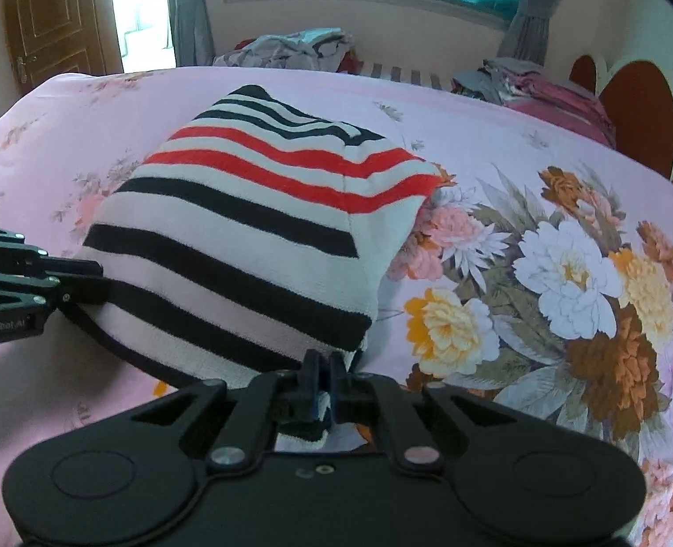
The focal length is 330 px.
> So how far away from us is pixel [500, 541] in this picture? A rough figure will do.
3 cm.
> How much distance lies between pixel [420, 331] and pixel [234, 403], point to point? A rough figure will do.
14 cm.
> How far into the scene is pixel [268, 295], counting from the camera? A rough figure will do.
16 cm.
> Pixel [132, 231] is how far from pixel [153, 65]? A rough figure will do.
362 cm.
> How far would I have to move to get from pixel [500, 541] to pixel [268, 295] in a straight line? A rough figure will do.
15 cm.
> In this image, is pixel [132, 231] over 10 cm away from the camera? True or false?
True.
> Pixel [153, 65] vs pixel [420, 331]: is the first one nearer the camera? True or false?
False.
